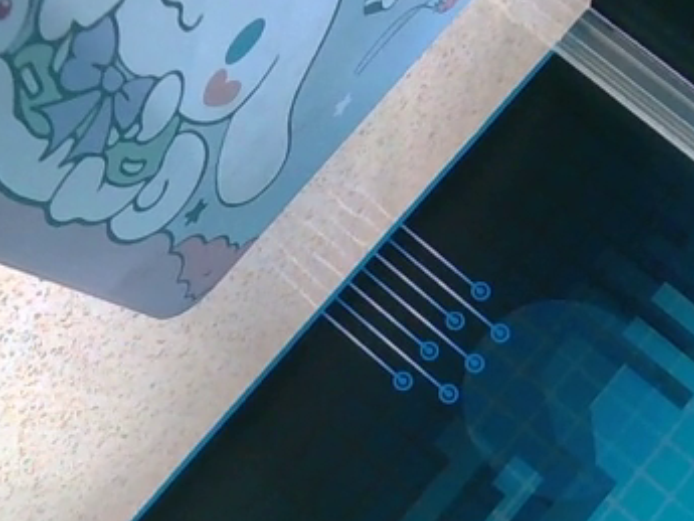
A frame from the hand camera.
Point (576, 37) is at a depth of 75 cm.
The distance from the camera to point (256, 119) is 14 cm.
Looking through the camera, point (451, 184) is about 75 cm away.
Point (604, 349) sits 70 cm from the camera.
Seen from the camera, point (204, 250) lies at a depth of 16 cm.
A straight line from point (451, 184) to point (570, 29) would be 18 cm long.
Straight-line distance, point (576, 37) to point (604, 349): 30 cm.
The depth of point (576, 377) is 70 cm.
